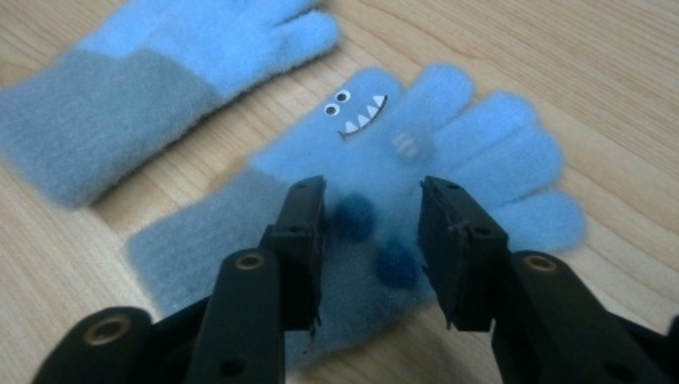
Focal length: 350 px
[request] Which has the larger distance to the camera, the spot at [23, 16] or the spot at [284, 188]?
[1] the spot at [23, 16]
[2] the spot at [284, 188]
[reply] 1
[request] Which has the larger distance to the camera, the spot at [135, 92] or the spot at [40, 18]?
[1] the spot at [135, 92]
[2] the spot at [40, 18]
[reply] 2
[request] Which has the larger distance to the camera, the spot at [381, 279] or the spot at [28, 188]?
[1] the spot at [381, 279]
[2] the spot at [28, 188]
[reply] 2
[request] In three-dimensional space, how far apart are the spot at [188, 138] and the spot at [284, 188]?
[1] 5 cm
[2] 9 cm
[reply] 1
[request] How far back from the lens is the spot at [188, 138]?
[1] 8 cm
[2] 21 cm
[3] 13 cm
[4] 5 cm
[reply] 3
